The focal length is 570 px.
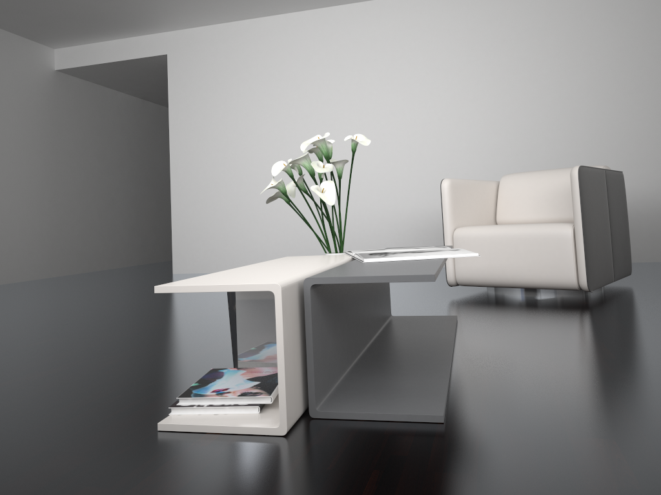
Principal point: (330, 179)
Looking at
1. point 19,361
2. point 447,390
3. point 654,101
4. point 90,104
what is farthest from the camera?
point 90,104

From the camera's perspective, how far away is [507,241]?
2.94m

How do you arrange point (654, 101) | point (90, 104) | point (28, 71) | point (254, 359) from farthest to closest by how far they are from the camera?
point (90, 104) → point (28, 71) → point (654, 101) → point (254, 359)

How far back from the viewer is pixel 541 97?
486 centimetres

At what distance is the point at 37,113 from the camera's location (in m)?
5.98

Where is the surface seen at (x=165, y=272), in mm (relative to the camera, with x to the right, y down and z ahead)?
(-1744, 984, 6011)

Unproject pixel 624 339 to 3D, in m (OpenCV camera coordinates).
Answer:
(0.99, 0.54, 1.91)

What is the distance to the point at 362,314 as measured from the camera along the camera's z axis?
1.87 m

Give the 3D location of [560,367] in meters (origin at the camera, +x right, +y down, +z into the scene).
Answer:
(0.65, 0.53, 1.60)

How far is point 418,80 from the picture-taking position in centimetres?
516

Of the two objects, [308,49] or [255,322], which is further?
[308,49]

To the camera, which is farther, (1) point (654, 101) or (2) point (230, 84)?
(2) point (230, 84)

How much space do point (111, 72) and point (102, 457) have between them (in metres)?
5.99

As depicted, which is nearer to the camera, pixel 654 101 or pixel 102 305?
pixel 102 305

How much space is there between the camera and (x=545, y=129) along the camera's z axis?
15.9 feet

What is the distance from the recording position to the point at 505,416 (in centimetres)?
123

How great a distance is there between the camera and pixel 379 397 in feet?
4.45

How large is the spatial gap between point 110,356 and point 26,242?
4.35 meters

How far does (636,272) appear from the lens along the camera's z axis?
12.8 feet

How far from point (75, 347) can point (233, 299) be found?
3.18 ft

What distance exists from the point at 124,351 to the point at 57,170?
15.5ft

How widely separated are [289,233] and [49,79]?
126 inches

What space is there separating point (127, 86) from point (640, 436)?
6.97m
